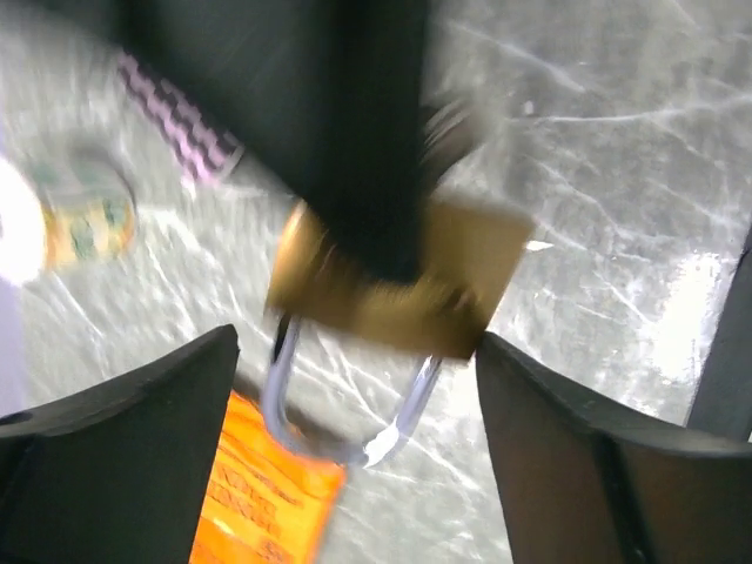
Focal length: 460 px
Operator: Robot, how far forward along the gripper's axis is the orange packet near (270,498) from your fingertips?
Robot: 3.4 centimetres
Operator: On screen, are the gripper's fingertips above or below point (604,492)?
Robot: above
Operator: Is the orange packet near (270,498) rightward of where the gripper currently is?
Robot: no
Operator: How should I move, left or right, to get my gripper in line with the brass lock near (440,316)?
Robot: right
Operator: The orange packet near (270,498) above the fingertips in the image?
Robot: no
